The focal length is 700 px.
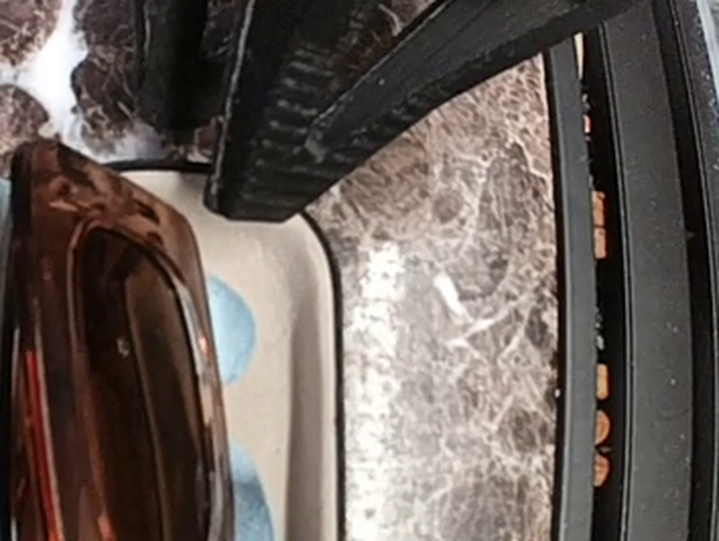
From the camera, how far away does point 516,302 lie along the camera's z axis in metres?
0.15

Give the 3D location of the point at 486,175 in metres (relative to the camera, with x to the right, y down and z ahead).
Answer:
(0.028, -0.021, 0.151)

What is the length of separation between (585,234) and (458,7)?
74 millimetres

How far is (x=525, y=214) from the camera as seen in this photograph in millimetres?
152

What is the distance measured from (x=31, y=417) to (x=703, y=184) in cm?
16.7

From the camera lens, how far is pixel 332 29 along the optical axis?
81 mm

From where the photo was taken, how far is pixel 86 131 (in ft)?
0.42

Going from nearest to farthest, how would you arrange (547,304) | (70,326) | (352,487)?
(70,326), (352,487), (547,304)

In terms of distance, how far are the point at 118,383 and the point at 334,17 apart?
54 mm

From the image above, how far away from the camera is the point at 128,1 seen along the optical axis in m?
0.14

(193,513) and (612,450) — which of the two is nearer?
(193,513)

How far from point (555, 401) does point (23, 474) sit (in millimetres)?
108

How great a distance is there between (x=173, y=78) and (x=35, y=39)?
0.137 ft

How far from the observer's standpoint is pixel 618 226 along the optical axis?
0.16 meters

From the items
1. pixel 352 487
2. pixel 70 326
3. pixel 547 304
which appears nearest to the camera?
pixel 70 326

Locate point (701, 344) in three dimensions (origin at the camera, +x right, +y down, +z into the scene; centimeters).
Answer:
(8.6, 1.7, 15.9)

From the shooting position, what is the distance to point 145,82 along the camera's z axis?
11.3cm

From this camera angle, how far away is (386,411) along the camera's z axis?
5.22 inches

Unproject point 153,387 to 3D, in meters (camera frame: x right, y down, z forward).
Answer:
(-0.028, 0.016, 0.092)

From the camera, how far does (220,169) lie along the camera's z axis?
102 millimetres

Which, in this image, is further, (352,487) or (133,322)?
(352,487)

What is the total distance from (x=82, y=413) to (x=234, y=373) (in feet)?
0.14

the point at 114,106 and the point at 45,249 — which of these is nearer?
the point at 45,249
